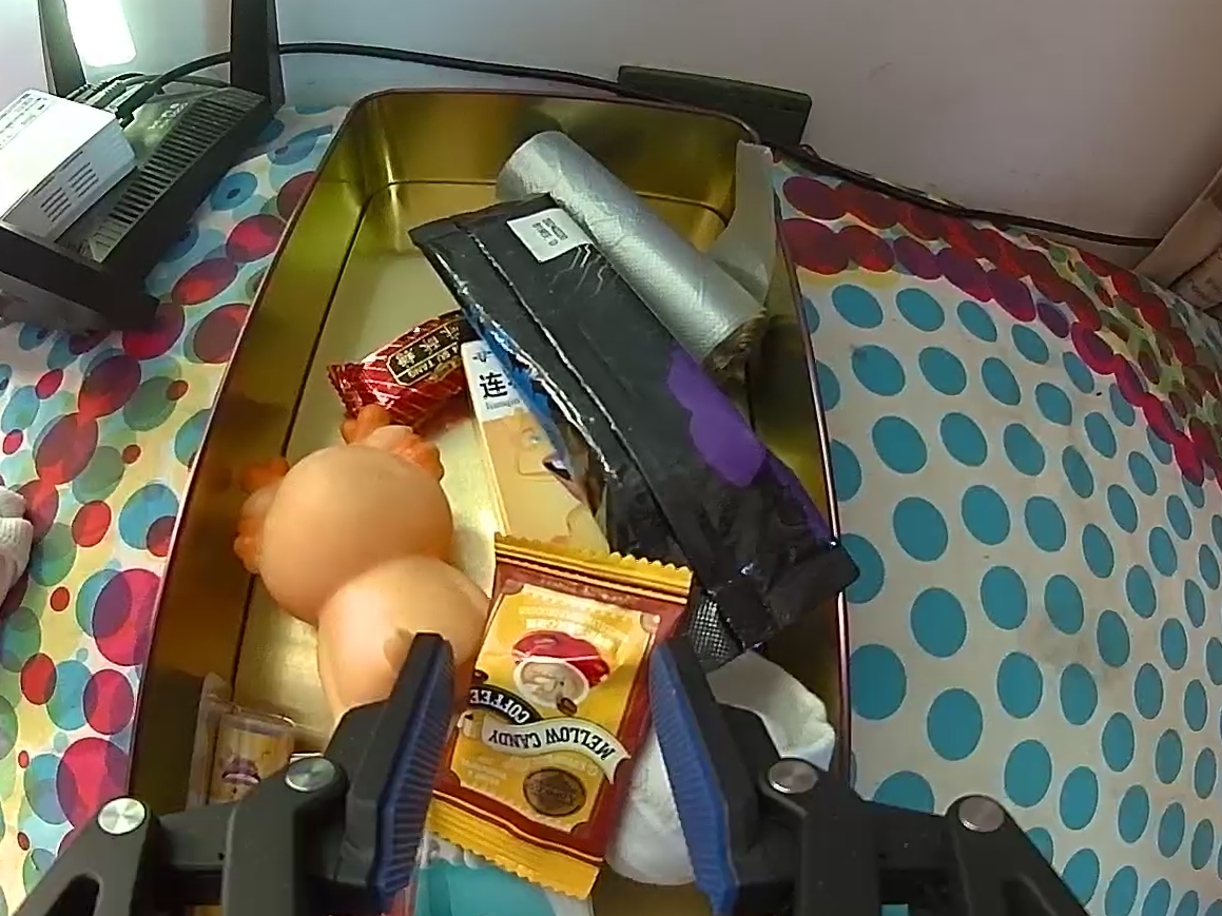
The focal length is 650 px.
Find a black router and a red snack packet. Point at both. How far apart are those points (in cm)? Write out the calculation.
Black router: pixel (176, 170), depth ≈ 22.5 cm
Red snack packet: pixel (410, 369), depth ≈ 18.6 cm
Offset in the image plane ≈ 16.2 cm
Depth offset = 22.5 − 18.6 = 3.9 cm
Straight-line distance = √(offset in the image plane² + depth offset²) = √(16.2² + 3.9²) = 16.7 cm
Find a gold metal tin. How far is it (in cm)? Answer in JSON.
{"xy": [307, 257], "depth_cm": 19.8}
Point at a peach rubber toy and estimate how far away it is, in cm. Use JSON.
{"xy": [359, 543], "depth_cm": 14.6}
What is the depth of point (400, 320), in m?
0.225
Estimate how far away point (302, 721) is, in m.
0.160
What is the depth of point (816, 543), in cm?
13.8
